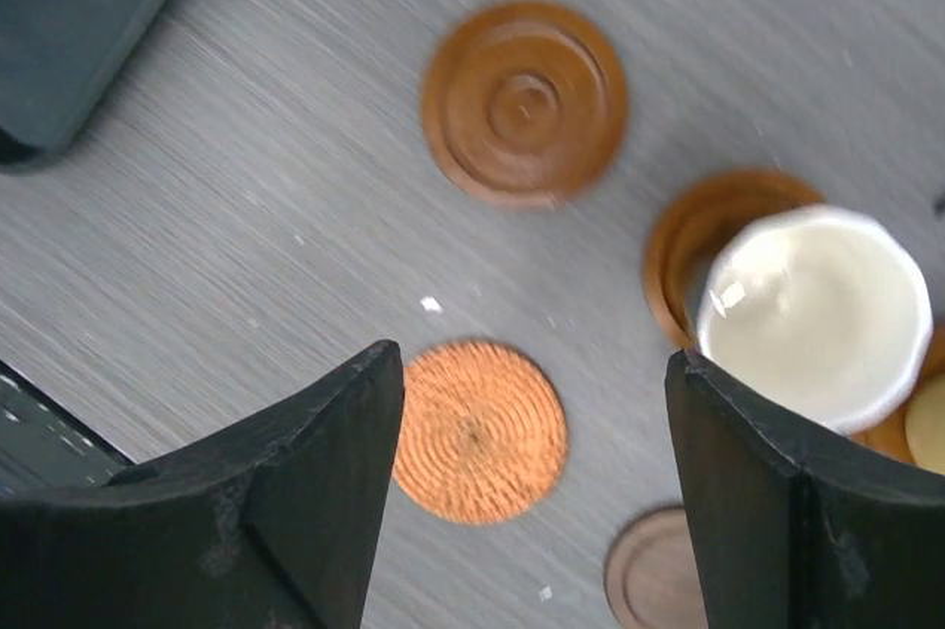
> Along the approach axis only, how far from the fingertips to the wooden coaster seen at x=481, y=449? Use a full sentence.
Depth-wise, along the approach, the wooden coaster seen at x=481, y=449 lies in front of the fingers by 80mm.
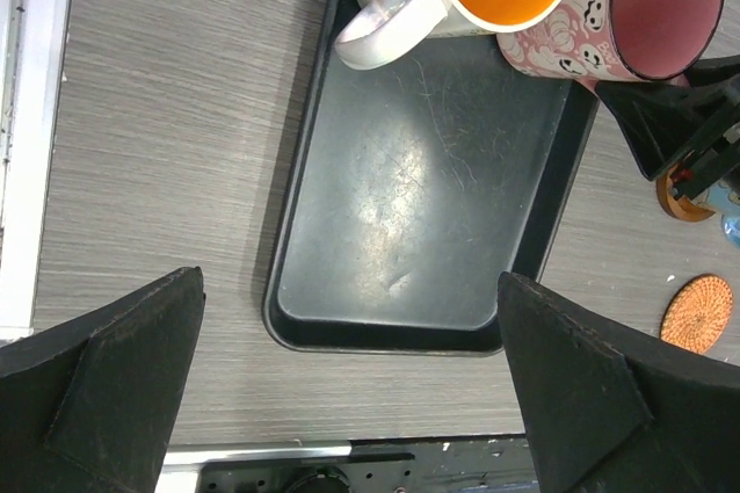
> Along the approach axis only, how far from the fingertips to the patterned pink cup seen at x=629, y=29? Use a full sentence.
Depth-wise, along the approach, the patterned pink cup seen at x=629, y=29 lies in front of the fingers by 198mm.
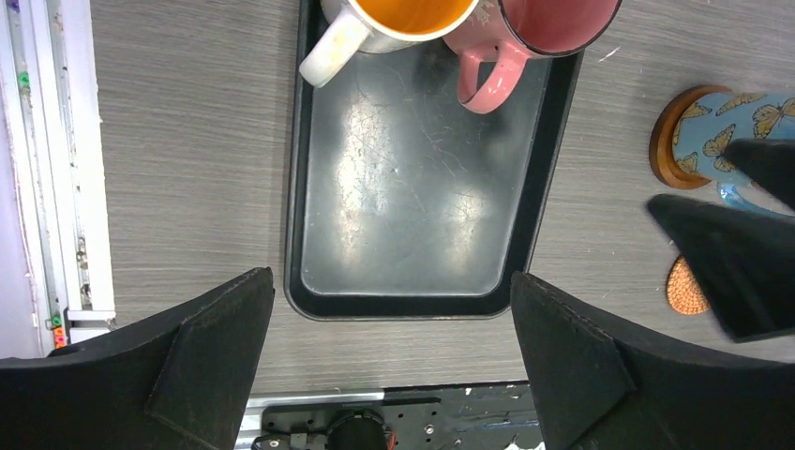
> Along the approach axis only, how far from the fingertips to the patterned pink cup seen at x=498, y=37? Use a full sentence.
Depth-wise, along the approach, the patterned pink cup seen at x=498, y=37 lies in front of the fingers by 166mm.
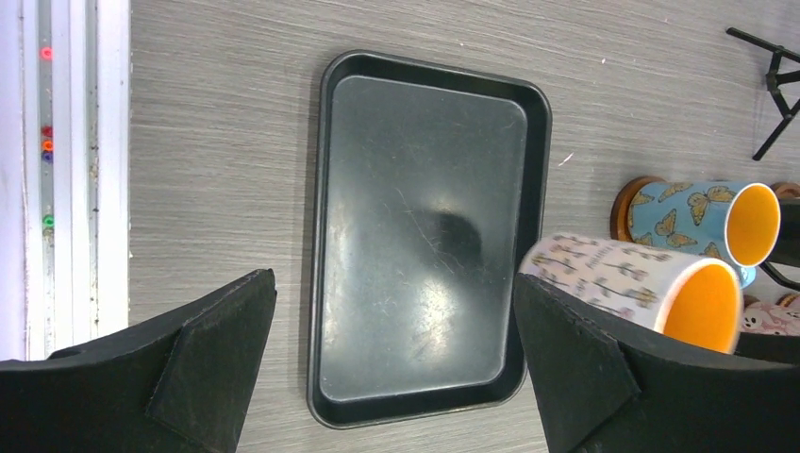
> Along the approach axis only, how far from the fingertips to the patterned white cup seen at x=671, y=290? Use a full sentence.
Depth-wise, along the approach, the patterned white cup seen at x=671, y=290 lies in front of the fingers by 36mm.
